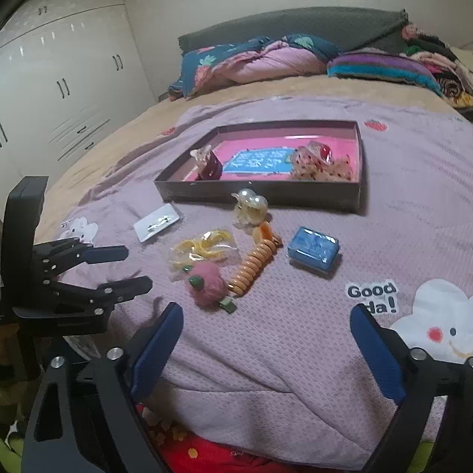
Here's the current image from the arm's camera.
Question: How far should the jaws open to grab the blue box @ (x=315, y=250)?
Answer: 1.7 inches

Question: At what distance from the camera does the blue box @ (x=315, y=250) appear?
Answer: 8.0 inches

